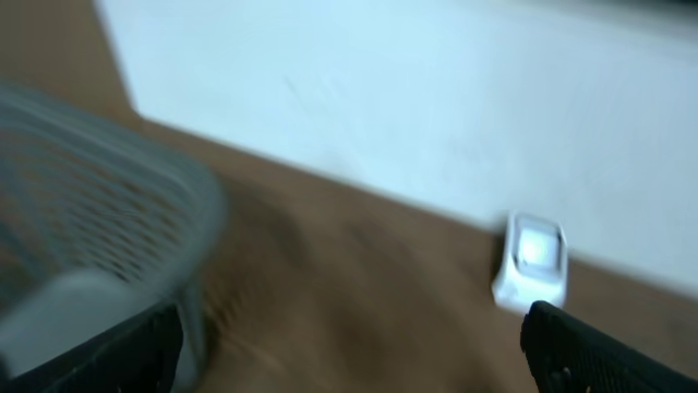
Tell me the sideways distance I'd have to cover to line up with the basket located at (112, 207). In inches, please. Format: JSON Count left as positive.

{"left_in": 9.1}

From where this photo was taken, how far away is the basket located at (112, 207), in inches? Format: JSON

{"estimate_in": 13.4}

